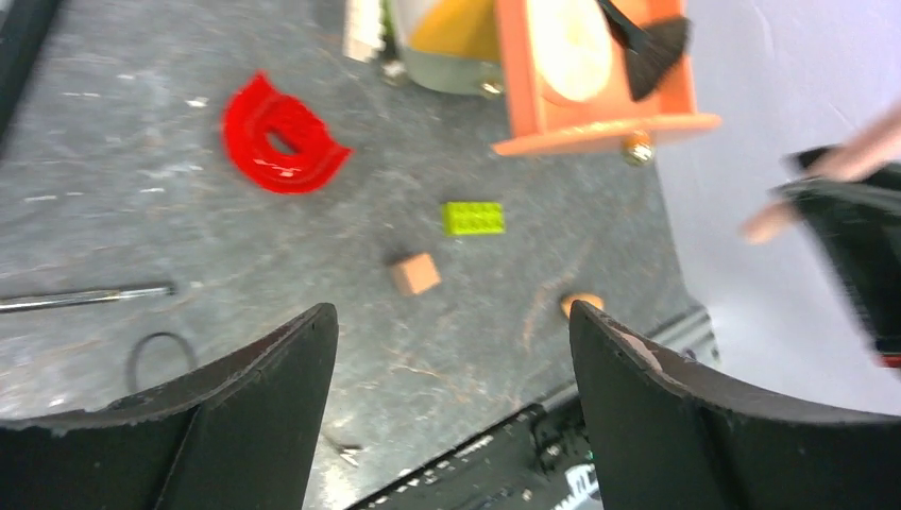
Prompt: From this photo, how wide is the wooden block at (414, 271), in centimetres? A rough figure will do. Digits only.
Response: 4

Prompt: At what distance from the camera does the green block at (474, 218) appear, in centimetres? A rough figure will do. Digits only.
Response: 47

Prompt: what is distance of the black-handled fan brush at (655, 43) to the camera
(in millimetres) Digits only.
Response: 375

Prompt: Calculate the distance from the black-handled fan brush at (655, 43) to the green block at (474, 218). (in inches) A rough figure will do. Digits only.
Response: 9

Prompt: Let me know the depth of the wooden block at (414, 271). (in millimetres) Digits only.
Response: 412

